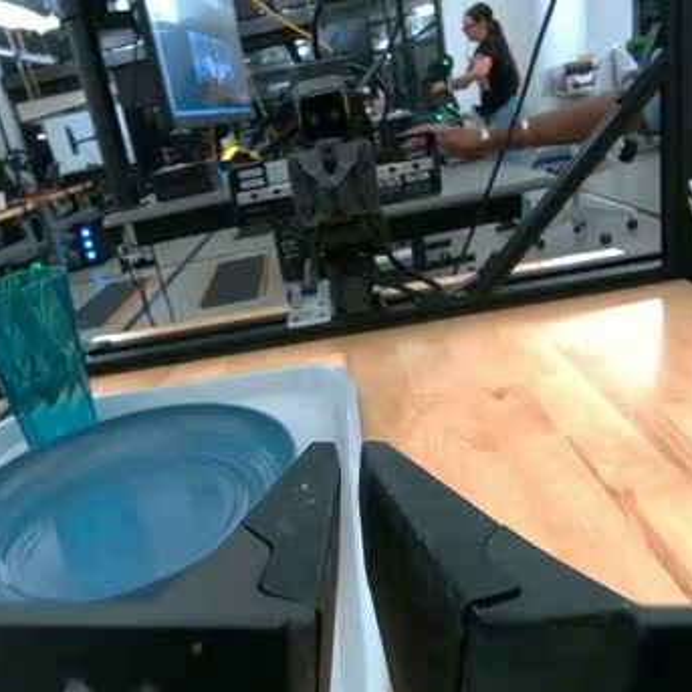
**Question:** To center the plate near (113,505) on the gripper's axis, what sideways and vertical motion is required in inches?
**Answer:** 5.5 left / 8.0 down

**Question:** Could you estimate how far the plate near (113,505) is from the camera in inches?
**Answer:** 19.0

